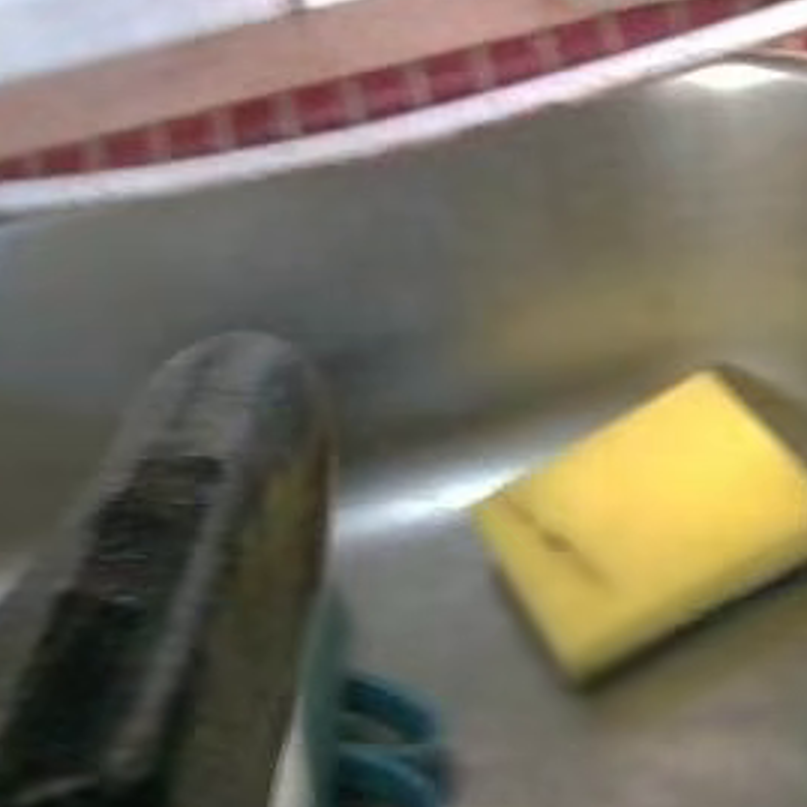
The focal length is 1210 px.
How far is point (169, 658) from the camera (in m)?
0.064
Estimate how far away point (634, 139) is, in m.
0.345
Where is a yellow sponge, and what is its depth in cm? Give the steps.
Position in the image: (679, 508)
Edges: (520, 602), (784, 448)
Size in pixels = √((784 − 520)² + (602 − 448)²) = 306 px
True size ≈ 9.4 cm
Distance from the camera = focal length × true size ÷ size in pixels = 1210 × 9.4 ÷ 306 = 37.2 cm
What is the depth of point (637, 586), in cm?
35.5
